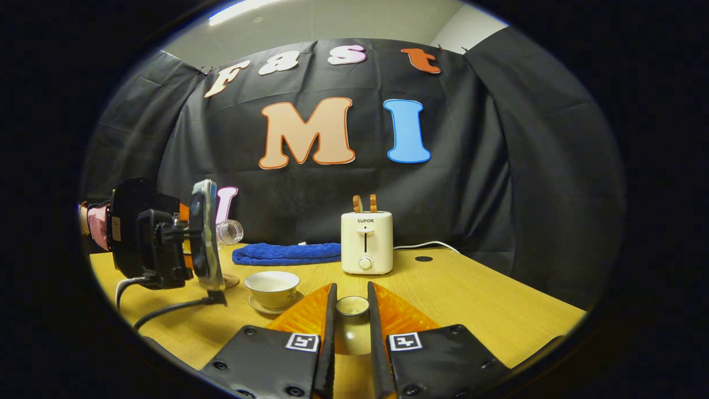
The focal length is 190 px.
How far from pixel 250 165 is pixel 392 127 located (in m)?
0.615

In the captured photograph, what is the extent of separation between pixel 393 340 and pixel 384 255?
0.364m

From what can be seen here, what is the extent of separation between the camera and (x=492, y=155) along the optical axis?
530 millimetres

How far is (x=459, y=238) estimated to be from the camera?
1.952ft

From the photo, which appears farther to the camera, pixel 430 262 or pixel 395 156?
pixel 395 156

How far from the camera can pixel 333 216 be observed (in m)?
0.712

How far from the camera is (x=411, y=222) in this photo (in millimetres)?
638

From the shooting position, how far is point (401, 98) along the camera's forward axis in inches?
26.24

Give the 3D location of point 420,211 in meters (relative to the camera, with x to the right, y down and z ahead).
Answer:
(0.237, 0.047, 0.629)

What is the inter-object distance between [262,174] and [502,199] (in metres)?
0.948

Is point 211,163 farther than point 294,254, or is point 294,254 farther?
point 211,163

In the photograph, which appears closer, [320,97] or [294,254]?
[294,254]

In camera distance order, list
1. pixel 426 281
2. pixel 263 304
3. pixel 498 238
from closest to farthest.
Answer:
pixel 263 304
pixel 426 281
pixel 498 238

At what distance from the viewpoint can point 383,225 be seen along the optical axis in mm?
413

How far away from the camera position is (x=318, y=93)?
68.1 centimetres

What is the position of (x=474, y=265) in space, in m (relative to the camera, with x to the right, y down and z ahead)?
(0.320, 0.196, 0.382)

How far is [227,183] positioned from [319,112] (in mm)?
548

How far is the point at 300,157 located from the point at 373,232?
1.501 feet

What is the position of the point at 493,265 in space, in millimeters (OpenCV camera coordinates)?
(500, 261, 480)

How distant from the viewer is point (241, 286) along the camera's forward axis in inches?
11.60

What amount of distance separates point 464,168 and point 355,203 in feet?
1.408

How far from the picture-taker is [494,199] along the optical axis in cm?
52.7

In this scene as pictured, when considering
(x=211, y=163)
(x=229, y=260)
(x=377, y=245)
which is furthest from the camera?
(x=211, y=163)
